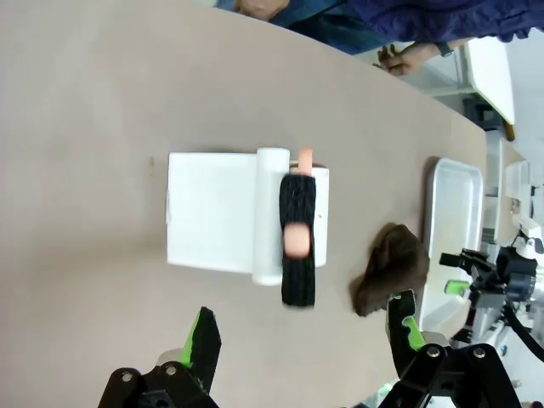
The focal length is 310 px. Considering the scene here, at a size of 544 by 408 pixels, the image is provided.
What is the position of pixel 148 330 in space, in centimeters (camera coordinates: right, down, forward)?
(-12.1, 12.0, 27.2)

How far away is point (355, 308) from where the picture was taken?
44.3cm

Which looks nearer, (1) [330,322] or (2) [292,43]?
(2) [292,43]

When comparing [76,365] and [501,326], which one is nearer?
[76,365]

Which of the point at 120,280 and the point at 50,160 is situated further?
the point at 120,280

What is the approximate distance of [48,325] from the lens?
0.215 meters

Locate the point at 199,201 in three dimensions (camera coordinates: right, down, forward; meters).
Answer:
(-0.062, -0.006, 0.263)

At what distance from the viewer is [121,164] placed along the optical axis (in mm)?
246

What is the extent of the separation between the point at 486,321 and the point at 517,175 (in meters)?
1.012

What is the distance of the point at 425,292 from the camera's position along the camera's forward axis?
21.10 inches

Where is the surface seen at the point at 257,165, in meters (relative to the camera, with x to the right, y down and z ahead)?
(-0.011, -0.034, 0.239)

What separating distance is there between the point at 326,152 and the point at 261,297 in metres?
0.193

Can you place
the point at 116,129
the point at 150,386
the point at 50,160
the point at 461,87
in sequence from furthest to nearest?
1. the point at 461,87
2. the point at 116,129
3. the point at 50,160
4. the point at 150,386

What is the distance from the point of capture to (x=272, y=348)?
1.186 ft

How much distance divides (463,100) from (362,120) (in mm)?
3461

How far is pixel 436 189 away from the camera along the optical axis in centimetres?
55.9

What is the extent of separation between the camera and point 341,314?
42.8 cm

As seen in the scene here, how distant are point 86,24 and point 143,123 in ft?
0.373

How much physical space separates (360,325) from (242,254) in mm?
305

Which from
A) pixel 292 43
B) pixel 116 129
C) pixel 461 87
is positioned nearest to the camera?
pixel 116 129

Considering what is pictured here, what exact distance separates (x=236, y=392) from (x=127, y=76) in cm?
37.1

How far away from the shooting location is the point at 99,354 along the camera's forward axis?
0.798 ft

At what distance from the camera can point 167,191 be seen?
0.891ft
